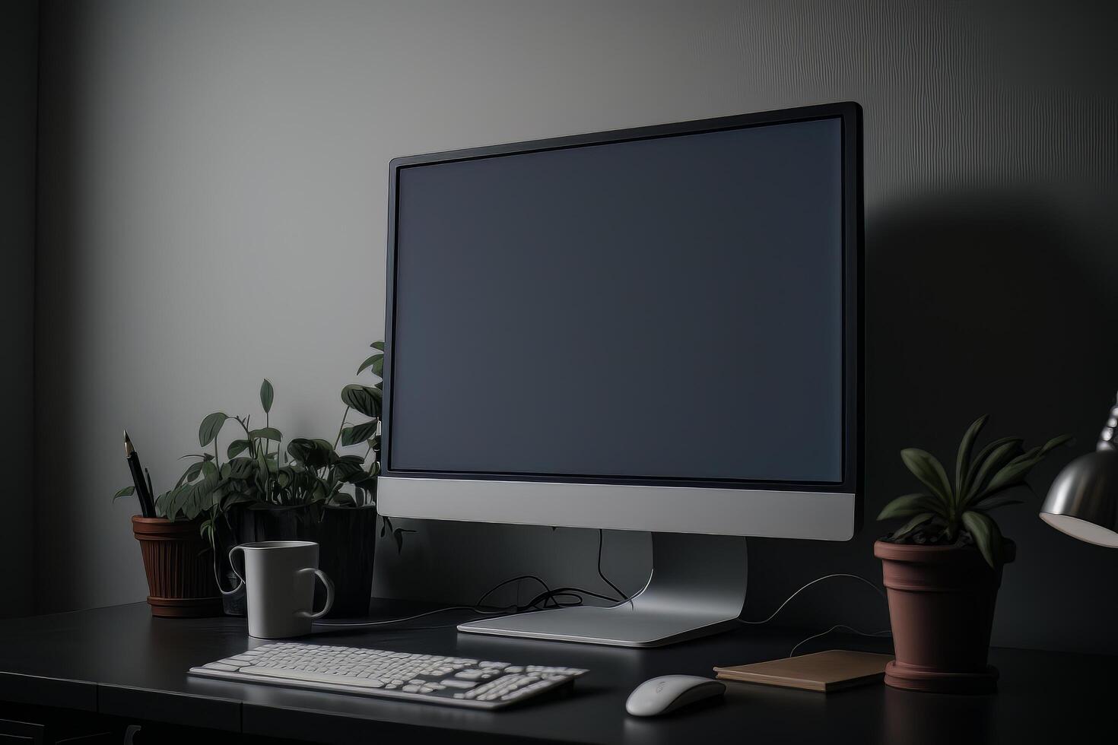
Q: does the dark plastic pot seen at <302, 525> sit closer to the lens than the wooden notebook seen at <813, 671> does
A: no
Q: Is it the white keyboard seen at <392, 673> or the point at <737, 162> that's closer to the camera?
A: The nearer one is the white keyboard seen at <392, 673>.
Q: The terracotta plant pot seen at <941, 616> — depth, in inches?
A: 59.5 inches or so.
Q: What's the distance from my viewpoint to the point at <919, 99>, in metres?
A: 1.840 metres or so.
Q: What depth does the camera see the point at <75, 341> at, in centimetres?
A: It's roughly 250.1 centimetres from the lens.
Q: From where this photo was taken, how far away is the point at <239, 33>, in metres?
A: Around 2.376 metres.
